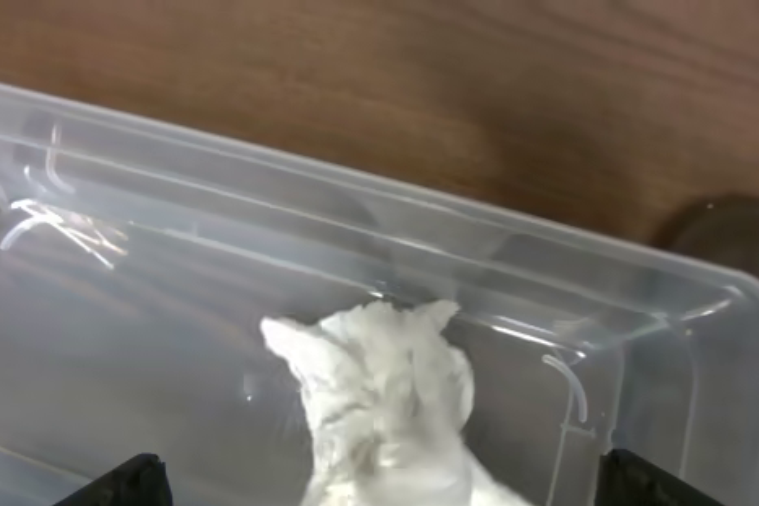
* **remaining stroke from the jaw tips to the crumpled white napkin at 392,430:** 7.9 cm
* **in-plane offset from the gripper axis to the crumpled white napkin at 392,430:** right 0.6 cm, down 5.6 cm
